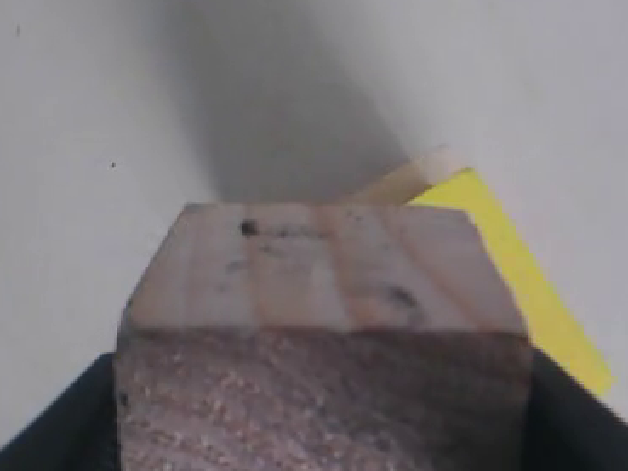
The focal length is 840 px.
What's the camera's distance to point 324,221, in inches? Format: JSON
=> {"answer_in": 5.1}
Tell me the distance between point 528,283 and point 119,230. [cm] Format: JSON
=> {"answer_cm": 19.1}
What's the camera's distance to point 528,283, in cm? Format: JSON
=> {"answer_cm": 20.1}
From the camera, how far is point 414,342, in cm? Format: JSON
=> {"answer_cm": 9.3}
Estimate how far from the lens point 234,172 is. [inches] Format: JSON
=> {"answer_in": 13.4}
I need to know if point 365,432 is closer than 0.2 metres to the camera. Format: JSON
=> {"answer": true}
